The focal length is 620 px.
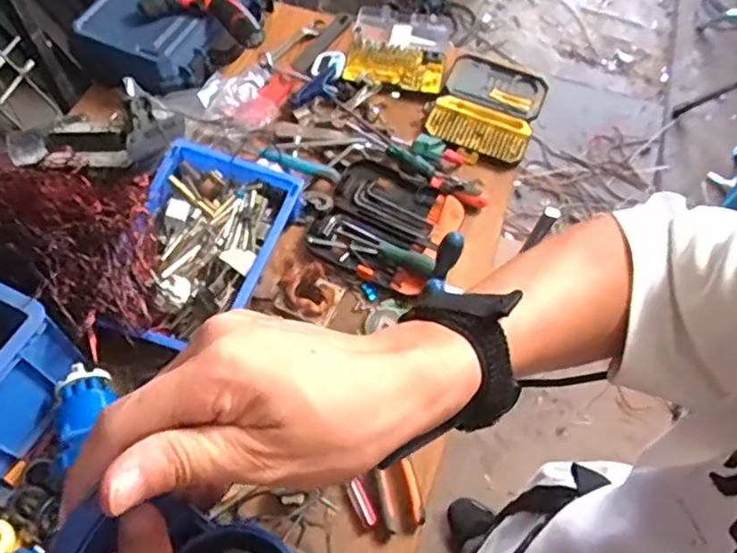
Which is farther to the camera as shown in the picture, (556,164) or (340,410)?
(556,164)

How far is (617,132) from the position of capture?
2.33 meters

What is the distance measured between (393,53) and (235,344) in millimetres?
1114

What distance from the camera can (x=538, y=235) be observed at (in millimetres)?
730

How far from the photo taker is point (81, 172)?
814mm

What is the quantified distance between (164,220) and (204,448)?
754mm

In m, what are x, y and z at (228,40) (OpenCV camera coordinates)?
(-0.260, -0.438, 1.128)

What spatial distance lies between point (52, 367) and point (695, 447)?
0.73 m

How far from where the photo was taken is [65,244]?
0.78 meters

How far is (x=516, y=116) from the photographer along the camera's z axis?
1.19m

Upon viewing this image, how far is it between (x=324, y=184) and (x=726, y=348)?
0.80 metres

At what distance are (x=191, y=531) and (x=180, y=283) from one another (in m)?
0.61

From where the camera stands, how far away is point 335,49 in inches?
50.16

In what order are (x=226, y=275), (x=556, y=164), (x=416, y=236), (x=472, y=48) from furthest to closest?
(x=472, y=48) → (x=556, y=164) → (x=416, y=236) → (x=226, y=275)

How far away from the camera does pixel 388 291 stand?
0.98m

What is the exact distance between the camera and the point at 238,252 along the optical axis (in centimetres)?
89.9

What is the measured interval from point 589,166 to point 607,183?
9.1 centimetres

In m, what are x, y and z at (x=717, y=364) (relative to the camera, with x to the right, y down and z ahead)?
(0.188, 0.047, 0.336)

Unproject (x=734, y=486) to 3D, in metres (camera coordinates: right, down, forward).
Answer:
(0.168, 0.096, 0.291)

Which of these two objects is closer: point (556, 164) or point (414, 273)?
point (414, 273)

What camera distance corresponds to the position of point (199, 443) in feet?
0.72

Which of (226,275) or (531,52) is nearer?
(226,275)

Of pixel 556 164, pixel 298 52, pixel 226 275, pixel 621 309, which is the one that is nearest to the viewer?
pixel 621 309
